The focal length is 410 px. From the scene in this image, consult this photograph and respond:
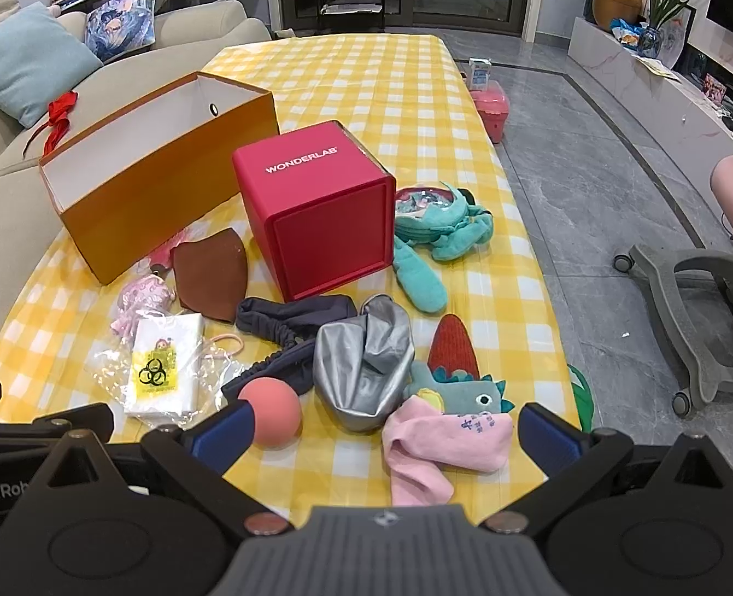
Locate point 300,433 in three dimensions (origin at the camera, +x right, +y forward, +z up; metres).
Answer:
(-0.052, 0.303, -0.104)

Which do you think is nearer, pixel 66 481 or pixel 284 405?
pixel 66 481

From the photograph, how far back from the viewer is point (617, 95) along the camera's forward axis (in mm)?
1634

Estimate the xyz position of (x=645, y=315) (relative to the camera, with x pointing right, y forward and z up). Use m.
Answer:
(0.679, 0.831, -0.039)

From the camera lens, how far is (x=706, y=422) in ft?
2.097

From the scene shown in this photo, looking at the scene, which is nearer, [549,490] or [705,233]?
[549,490]

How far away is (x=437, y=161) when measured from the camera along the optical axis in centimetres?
52.7

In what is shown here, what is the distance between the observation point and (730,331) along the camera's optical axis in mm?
782

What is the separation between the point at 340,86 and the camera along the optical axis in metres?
0.697

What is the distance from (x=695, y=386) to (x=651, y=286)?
0.277 meters

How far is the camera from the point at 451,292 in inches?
15.20

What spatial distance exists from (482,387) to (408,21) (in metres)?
2.713

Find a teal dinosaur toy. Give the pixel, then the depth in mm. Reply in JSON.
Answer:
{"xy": [463, 389], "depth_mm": 288}

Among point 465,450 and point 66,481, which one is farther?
point 465,450

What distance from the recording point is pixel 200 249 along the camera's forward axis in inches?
16.59

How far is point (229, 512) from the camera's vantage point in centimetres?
6.2

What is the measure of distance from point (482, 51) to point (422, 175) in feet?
6.578

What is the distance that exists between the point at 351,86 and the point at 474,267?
485mm
